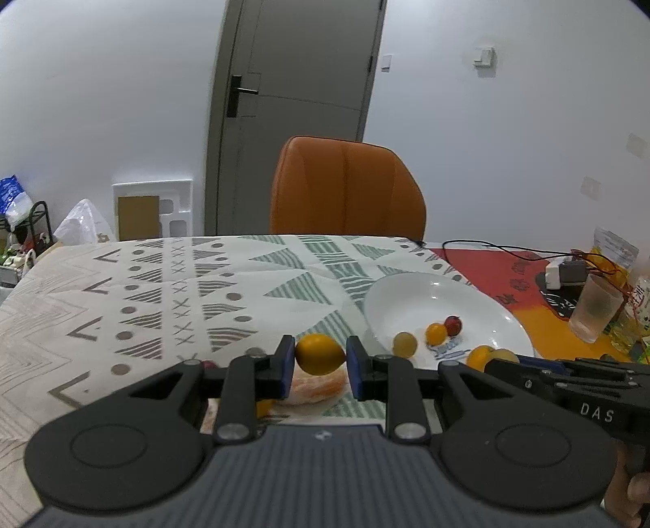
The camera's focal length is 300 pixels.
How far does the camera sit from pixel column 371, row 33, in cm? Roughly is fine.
That's 137cm.
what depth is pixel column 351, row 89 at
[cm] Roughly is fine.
It's 152cm away.
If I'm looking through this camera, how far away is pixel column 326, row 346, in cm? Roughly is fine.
13cm.
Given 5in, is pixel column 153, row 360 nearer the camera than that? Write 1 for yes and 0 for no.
0
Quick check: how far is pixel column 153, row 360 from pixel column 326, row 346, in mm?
Close to 185mm.
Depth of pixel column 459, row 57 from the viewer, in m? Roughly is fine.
Estimated at 0.92m.
